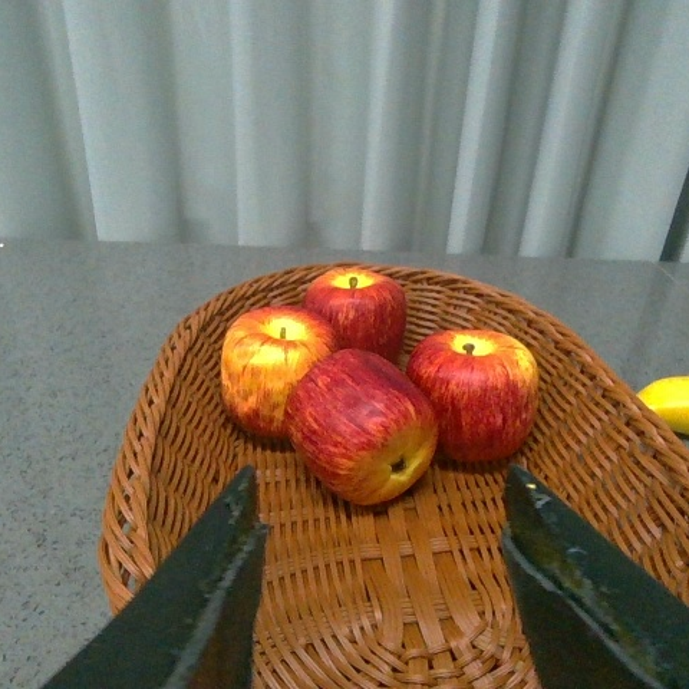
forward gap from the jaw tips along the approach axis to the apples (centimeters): 12.8
